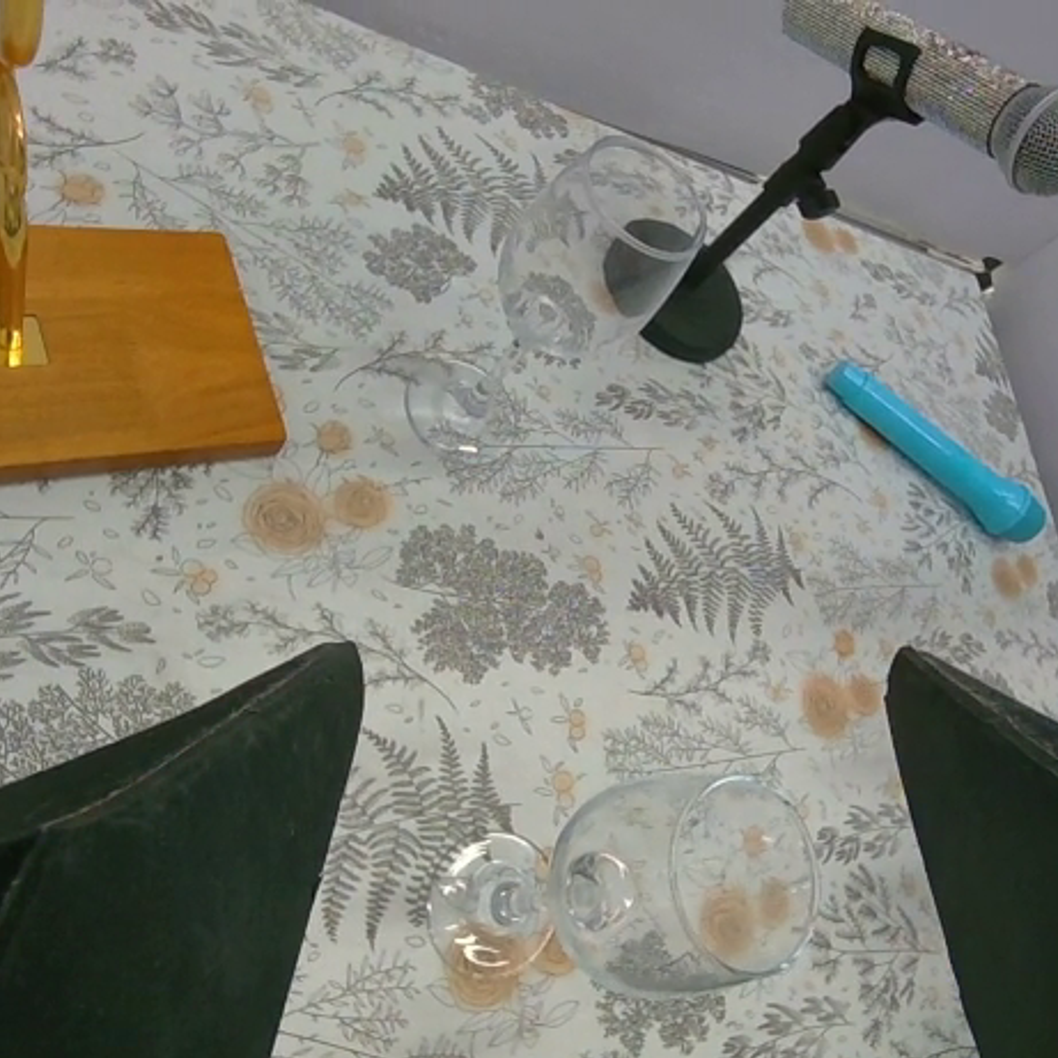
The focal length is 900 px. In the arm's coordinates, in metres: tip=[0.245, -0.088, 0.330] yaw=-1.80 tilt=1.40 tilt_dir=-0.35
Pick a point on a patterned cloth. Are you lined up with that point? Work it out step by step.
Patterned cloth: at (685, 579)
Going straight down, the gripper lands at: (217, 883)
Offset right in the image ~ 0.242 m
Offset up in the image ~ 0.206 m
Image right, in the arm's axes = (cos(yaw), sin(yaw)) = (cos(-1.80), sin(-1.80)) = (-0.227, -0.974)
Image up, in the arm's axes = (-sin(yaw), cos(yaw)) = (0.974, -0.227)
Move = offset right * image right + offset up * image up = 0.242 * (-0.227, -0.974) + 0.206 * (0.974, -0.227) = (0.146, -0.282) m
Goal = tip + move = (0.245, -0.088) + (0.146, -0.282) = (0.391, -0.370) m
Distance to move = sqrt(0.146**2 + (-0.282)**2) = 0.318 m
Lined up (within 0.02 m)? 0.318 >= 0.02, so no
